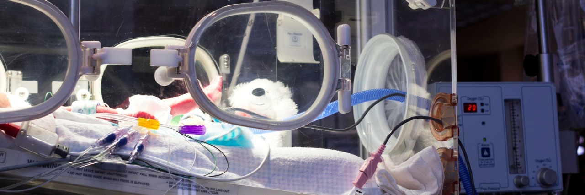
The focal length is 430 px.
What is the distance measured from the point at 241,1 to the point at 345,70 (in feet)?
0.80

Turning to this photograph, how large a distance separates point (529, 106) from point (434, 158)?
2.56 ft

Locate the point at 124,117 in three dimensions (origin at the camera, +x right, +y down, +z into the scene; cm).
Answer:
(-31, 4, 80)

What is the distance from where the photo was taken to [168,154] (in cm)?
75

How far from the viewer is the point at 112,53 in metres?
0.70

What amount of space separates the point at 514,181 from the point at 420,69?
726 mm

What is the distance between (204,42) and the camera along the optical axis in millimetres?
745

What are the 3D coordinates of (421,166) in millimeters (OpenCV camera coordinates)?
(235, 126, 776)

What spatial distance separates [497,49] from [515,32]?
157mm

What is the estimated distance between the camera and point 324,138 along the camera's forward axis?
2.82ft

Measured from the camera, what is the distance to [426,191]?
2.50ft

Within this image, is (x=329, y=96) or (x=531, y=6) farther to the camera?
(x=531, y=6)

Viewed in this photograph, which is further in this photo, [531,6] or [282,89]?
[531,6]

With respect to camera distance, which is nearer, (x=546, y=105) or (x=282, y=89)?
(x=282, y=89)

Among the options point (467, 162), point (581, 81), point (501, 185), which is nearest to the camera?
point (467, 162)

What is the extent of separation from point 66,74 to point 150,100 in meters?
0.16

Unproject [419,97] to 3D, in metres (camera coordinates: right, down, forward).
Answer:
(0.25, 0.00, 0.85)

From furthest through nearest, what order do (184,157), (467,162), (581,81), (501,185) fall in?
(581,81), (501,185), (467,162), (184,157)

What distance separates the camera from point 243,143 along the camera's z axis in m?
0.81

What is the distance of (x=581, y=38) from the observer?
162 centimetres

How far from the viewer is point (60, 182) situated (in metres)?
0.72

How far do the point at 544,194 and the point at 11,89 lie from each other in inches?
60.8

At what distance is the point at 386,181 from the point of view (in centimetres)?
75
